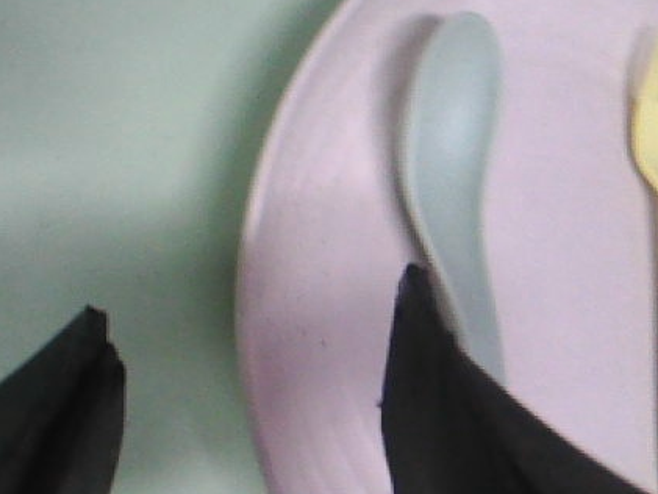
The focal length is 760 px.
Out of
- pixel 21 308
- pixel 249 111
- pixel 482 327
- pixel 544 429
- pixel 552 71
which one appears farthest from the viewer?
pixel 552 71

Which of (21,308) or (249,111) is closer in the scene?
(21,308)

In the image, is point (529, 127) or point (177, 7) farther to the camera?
point (529, 127)

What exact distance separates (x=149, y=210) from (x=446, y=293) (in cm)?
8.0

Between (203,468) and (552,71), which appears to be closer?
(203,468)

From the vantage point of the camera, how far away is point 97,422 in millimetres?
106

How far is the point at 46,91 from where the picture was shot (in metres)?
0.156

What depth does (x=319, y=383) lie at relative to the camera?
0.189 m

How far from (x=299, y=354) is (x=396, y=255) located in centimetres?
3.7

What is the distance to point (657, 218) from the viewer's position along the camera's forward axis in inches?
9.97

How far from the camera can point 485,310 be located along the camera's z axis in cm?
20.9

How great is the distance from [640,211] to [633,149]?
20 millimetres

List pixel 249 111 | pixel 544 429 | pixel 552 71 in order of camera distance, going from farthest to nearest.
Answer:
pixel 552 71 → pixel 249 111 → pixel 544 429

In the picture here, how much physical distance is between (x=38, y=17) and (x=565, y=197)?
0.510 ft

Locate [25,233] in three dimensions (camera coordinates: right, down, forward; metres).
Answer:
(-0.062, -0.003, 0.154)

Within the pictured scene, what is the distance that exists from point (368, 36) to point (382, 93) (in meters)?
0.015

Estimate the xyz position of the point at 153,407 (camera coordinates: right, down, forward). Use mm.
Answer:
(-38, 35, 168)

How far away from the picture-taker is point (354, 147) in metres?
0.195

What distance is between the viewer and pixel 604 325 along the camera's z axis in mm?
240

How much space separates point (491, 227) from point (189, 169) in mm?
90

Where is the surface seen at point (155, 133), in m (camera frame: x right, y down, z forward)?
(-0.039, -0.025, 0.168)

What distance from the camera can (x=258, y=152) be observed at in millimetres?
181

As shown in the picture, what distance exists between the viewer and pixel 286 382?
7.26 inches
